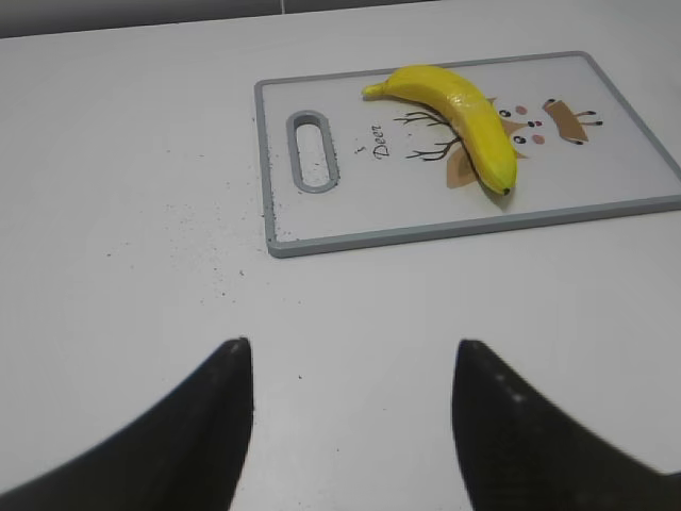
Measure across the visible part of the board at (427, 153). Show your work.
Physical size ~ 35.4 cm
Edges: (261, 170), (651, 132)
Apparent size = sqrt((651 - 261)**2 + (170 - 132)**2) = 392 px
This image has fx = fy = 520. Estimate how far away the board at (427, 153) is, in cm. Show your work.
Distance from the camera = focal length * physical size / apparent size = 520 * 35.4 / 392 = 47.0 cm
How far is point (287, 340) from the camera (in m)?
0.363
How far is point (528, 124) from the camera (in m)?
0.490
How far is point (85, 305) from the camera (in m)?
0.386
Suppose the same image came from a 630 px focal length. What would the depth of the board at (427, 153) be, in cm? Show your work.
Distance from the camera = focal length * physical size / apparent size = 630 * 35.4 / 392 = 56.9 cm
